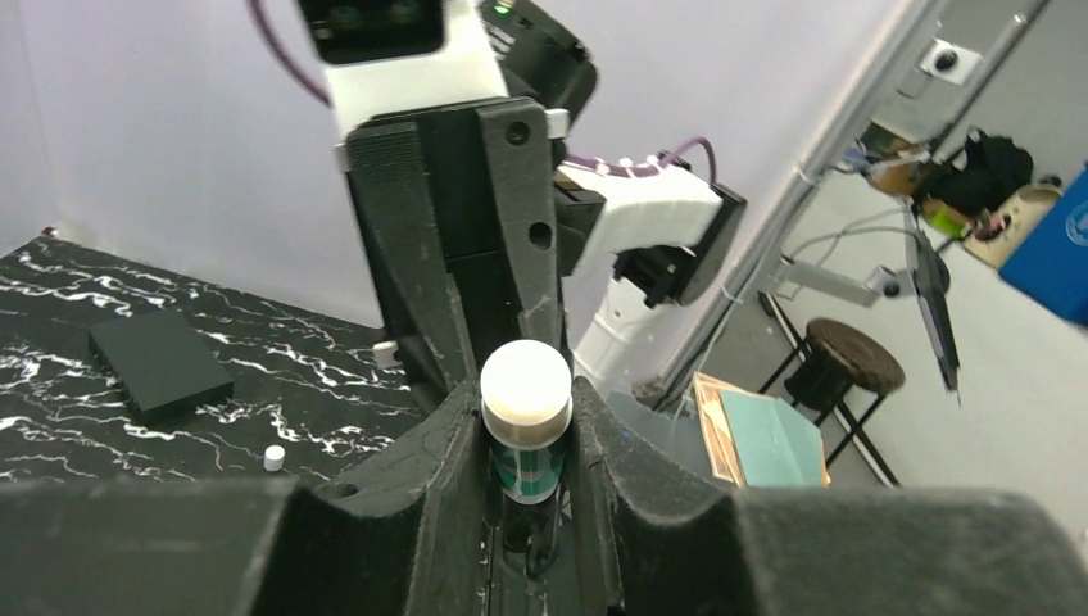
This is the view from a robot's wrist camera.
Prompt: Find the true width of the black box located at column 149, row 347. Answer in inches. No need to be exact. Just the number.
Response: 4

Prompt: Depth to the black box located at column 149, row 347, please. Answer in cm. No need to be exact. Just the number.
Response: 67

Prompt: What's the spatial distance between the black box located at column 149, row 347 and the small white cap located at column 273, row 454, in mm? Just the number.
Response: 217

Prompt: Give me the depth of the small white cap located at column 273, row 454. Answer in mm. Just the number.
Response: 630

